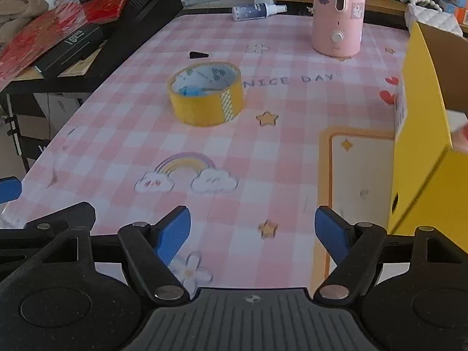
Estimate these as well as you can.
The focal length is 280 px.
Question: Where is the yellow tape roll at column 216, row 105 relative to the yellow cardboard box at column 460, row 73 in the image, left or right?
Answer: left

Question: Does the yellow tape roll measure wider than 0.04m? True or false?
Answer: true

